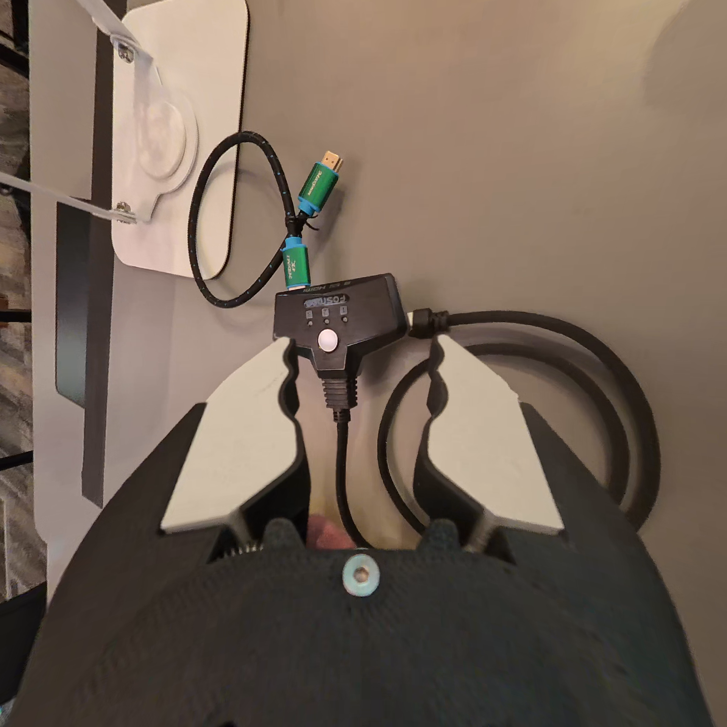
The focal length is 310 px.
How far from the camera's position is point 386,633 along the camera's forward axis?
0.043 metres

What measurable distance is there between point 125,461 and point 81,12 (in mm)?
485

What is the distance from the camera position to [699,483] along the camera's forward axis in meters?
0.160

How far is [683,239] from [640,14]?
0.112 m

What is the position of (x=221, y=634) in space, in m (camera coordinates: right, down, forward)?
(-0.020, 0.038, 0.043)

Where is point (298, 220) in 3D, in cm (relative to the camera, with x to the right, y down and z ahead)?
(-4.4, -9.8, 20.9)

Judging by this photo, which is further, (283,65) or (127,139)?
(127,139)

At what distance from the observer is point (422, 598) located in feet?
0.152

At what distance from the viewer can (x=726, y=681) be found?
165mm

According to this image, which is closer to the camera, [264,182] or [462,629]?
[462,629]

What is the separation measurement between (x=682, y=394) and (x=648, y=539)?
0.084 meters

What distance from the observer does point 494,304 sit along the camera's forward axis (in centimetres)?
19.1

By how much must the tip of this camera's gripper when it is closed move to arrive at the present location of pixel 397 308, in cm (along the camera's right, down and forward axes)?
(1.9, -2.2, 3.6)

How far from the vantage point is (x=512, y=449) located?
7.5cm

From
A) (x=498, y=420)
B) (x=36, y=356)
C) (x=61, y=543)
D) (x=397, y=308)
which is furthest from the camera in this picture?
(x=61, y=543)

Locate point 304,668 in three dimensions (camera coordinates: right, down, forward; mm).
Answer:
(-8, 40, 40)

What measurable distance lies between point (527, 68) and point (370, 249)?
0.129 meters

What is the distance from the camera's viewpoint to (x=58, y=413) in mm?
428

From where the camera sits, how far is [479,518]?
62mm

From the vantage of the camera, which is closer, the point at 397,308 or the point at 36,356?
the point at 397,308

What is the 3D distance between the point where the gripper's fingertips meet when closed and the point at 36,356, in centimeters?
55.0

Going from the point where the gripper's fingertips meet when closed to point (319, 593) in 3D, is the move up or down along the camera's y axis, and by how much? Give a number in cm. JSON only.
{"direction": "down", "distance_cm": 4.6}

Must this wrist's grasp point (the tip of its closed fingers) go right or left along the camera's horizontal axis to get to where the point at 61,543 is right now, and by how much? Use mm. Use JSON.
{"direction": "left", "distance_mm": 465}

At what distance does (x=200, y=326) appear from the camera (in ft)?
0.972

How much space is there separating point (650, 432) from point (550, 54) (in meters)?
0.211

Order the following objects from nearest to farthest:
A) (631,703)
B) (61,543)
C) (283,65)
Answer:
(631,703) < (283,65) < (61,543)

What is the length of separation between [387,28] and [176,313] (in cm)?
28.5
